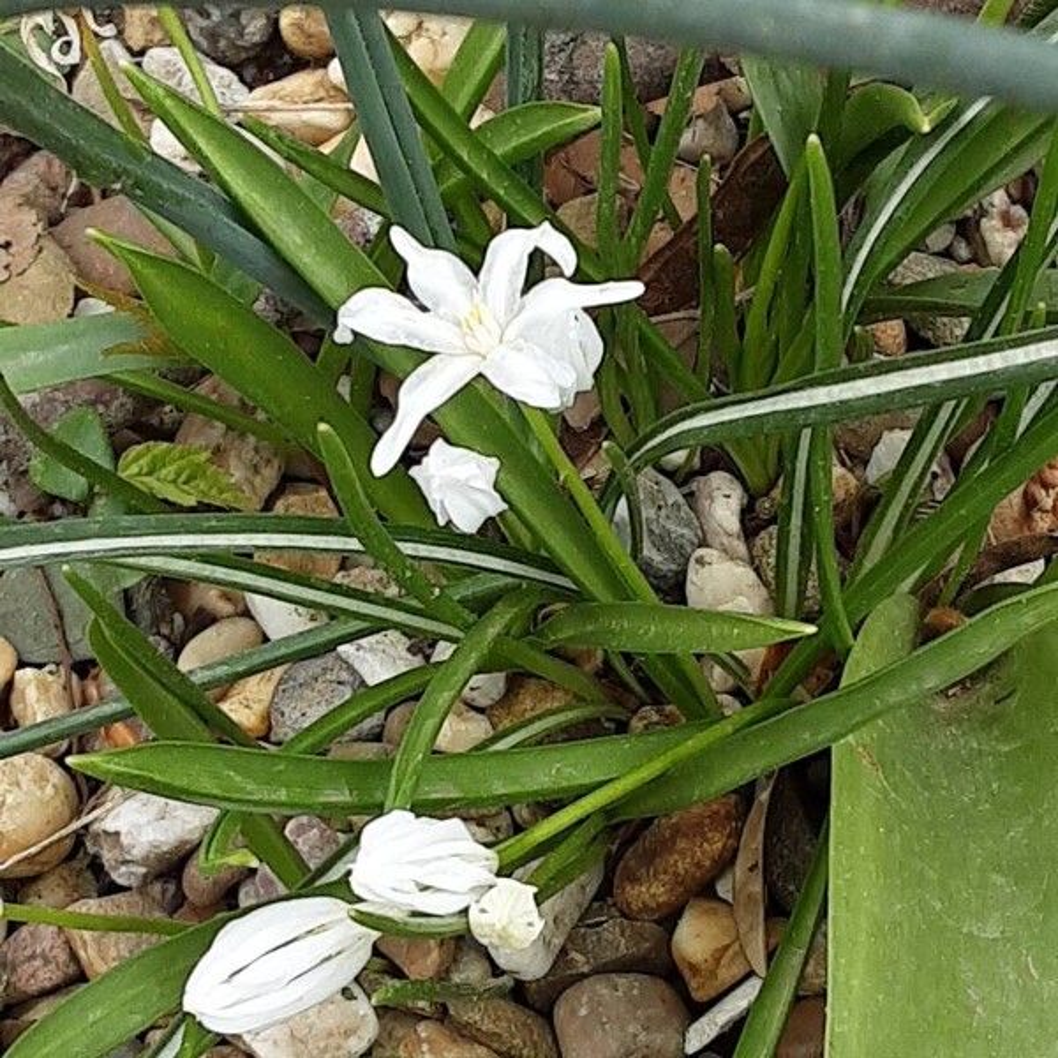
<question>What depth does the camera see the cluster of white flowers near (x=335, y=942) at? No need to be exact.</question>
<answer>It's 27 cm away.</answer>
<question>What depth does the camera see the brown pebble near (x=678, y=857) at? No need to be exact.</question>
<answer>It's 37 cm away.</answer>
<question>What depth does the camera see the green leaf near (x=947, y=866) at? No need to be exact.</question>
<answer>It's 30 cm away.</answer>
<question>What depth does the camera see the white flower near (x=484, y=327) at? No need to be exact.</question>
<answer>It's 27 cm away.</answer>
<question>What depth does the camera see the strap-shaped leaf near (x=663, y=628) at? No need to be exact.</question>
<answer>It's 31 cm away.</answer>
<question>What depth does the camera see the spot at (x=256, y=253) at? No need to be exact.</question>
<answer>It's 31 cm away.</answer>
